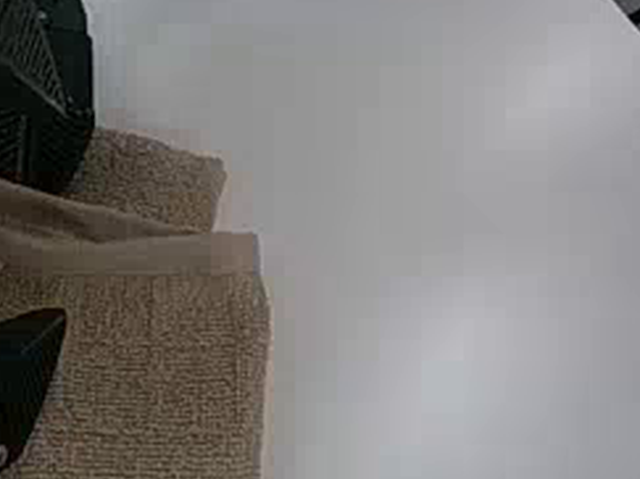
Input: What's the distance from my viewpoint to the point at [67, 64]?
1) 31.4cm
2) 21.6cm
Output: 2
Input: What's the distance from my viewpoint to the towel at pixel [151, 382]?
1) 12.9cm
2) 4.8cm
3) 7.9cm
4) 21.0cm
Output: 4
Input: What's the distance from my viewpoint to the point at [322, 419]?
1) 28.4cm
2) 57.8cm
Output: 1
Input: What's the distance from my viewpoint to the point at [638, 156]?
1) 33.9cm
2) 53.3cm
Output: 2
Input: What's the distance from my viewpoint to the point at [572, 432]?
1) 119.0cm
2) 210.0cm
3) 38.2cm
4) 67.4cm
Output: 3
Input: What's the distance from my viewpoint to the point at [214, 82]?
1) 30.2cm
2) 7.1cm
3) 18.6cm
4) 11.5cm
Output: 1
